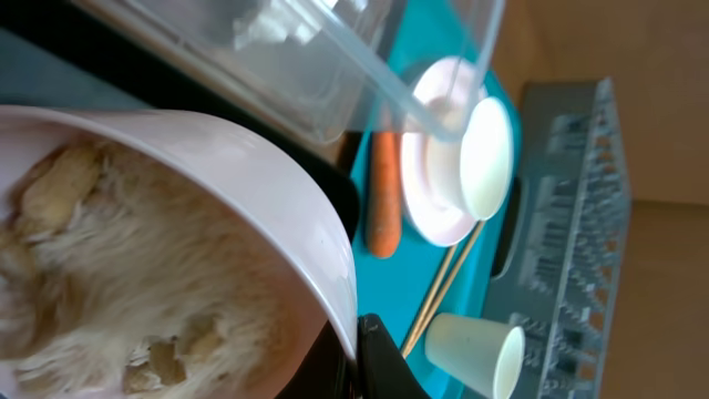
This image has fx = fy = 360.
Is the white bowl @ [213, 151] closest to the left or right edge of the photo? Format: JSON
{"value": "left"}
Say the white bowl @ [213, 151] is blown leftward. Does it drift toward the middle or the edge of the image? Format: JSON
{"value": "the edge"}
